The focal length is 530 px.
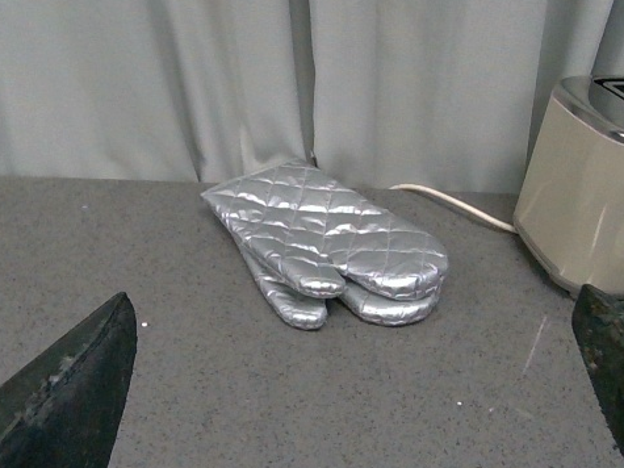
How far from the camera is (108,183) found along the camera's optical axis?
2.209ft

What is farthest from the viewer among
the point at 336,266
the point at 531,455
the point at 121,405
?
the point at 336,266

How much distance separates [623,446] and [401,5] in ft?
1.813

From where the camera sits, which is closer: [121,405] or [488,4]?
[121,405]

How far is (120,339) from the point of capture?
0.090 meters

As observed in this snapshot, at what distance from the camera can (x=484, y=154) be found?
0.656 m

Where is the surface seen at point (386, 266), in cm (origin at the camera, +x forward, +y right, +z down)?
(48.9, 6.9, 2.9)

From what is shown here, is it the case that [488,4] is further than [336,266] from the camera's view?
Yes

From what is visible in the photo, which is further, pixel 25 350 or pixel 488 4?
pixel 488 4

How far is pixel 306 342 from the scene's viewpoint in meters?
0.468

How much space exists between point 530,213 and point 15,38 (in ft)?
1.994

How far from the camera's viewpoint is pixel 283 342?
1.529 ft

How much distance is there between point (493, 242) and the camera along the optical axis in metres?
0.601

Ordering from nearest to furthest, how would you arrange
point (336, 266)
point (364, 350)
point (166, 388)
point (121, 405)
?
point (121, 405) → point (166, 388) → point (364, 350) → point (336, 266)

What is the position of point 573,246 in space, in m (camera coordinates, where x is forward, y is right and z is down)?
(0.502, 0.248, 0.011)

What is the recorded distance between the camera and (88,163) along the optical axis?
0.673 metres

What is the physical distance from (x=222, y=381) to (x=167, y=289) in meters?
0.129

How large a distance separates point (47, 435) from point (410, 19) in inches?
23.00

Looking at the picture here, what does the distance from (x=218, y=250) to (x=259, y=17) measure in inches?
10.05

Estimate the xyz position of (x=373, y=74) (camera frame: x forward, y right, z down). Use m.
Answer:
(0.596, 0.071, -0.184)

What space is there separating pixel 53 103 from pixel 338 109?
0.348 meters

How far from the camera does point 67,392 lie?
0.074 meters

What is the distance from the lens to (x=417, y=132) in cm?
65.2
